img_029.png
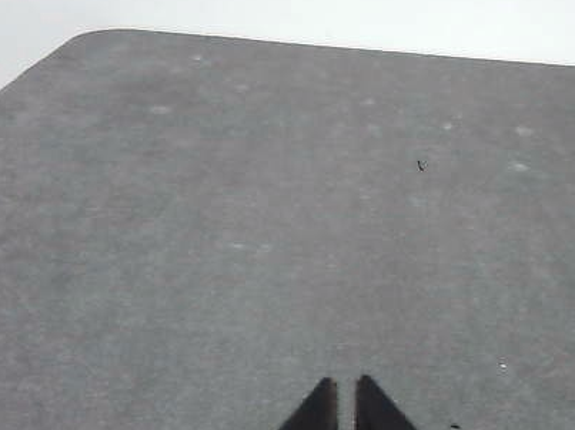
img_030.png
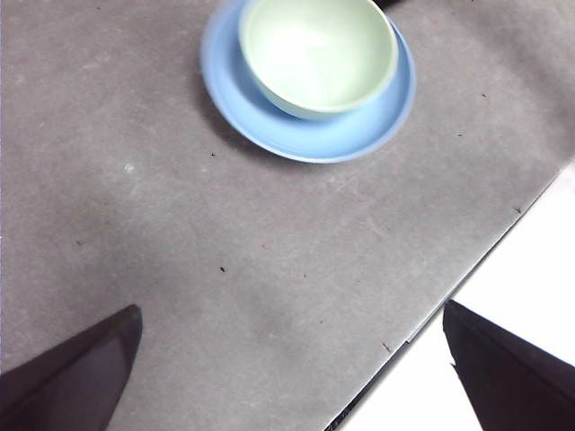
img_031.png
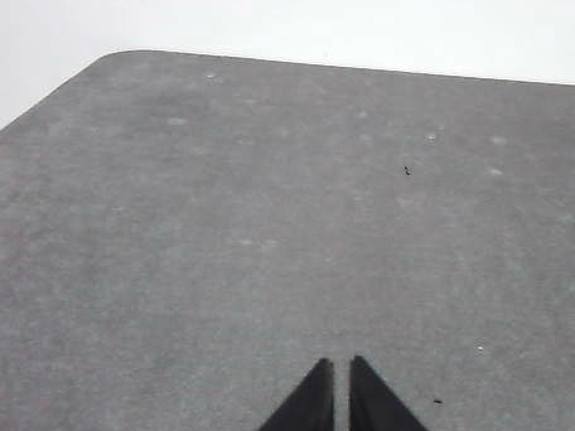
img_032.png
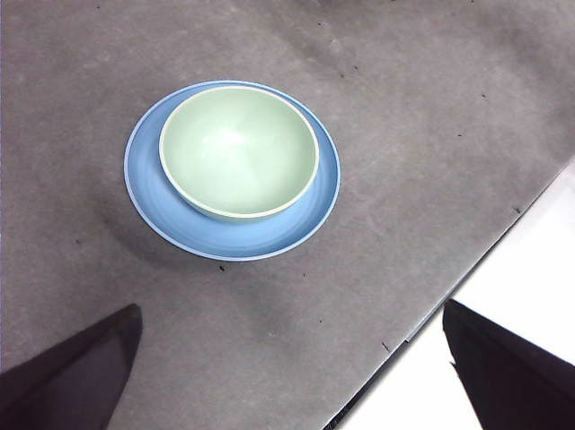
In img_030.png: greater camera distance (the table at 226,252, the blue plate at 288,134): blue plate
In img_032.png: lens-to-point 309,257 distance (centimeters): 38.4
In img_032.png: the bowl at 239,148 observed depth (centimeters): 41.5
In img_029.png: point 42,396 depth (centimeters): 27.6
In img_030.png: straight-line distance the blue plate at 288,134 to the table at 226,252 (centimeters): 14.6
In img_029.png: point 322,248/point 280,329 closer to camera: point 280,329
